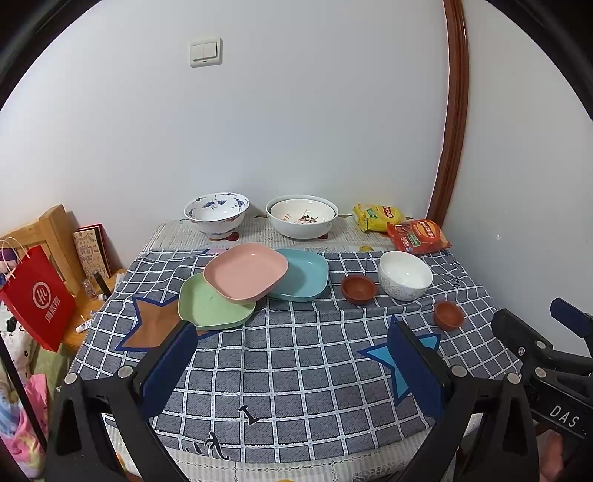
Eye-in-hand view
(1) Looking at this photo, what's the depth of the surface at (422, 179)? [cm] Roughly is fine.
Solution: Roughly 70 centimetres.
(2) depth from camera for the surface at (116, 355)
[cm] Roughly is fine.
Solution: Roughly 28 centimetres.
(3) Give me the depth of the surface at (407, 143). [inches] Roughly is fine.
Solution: Roughly 24 inches.
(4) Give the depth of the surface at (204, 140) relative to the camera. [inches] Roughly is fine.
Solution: Roughly 22 inches.
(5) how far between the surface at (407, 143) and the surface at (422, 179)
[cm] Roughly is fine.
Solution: Roughly 15 centimetres.
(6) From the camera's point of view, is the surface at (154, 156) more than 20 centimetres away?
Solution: Yes.
